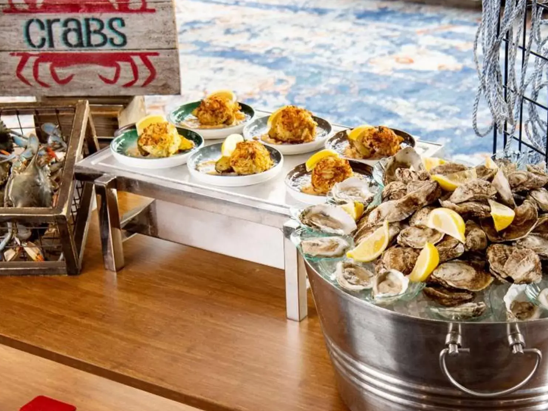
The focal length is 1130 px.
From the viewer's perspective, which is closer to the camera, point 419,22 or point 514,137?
point 514,137

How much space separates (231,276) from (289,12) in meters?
3.75

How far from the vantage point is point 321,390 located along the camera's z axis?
1444 millimetres

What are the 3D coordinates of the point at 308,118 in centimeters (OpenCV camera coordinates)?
(5, -13, 175)

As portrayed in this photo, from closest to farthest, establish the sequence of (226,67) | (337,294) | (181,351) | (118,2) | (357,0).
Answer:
(337,294), (181,351), (118,2), (226,67), (357,0)

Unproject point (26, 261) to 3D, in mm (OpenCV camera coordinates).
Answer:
(-379, 87, 1771)

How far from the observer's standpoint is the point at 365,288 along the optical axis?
1222mm

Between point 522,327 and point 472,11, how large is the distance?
170 inches

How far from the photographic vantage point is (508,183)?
1.31 meters

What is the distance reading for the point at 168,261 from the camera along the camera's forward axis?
1.80 m

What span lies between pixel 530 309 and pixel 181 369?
52cm

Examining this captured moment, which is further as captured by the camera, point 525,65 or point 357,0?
point 357,0

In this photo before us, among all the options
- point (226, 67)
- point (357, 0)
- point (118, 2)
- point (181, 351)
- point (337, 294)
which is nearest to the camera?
point (337, 294)

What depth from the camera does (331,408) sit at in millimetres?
1404

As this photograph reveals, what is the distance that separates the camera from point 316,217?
136 cm

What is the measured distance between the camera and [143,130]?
1735 mm

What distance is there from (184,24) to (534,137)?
377 centimetres

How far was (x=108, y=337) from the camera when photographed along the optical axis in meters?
1.59

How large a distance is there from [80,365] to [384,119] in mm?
2632

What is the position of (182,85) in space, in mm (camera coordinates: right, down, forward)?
(-341, -449, 4311)

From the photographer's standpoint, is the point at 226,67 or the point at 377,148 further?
the point at 226,67

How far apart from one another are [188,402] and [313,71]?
126 inches

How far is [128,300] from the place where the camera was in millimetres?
1689
